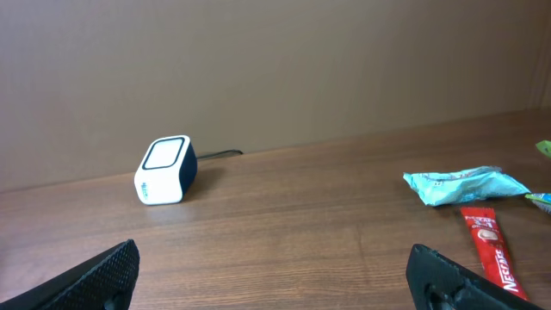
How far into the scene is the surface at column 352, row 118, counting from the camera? 60.8 centimeters
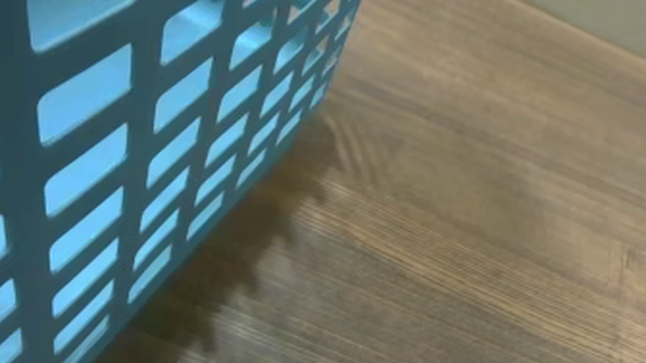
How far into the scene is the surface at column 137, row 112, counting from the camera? 15.7 centimeters
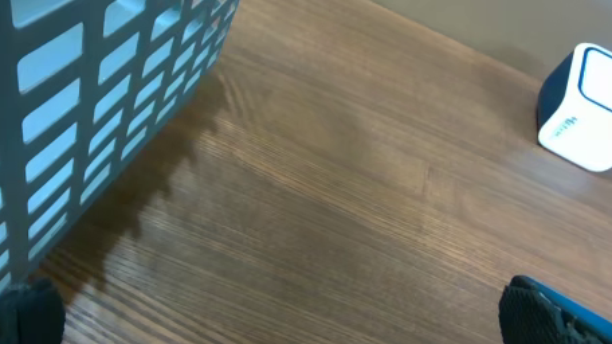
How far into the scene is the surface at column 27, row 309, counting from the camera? 8.1 centimeters
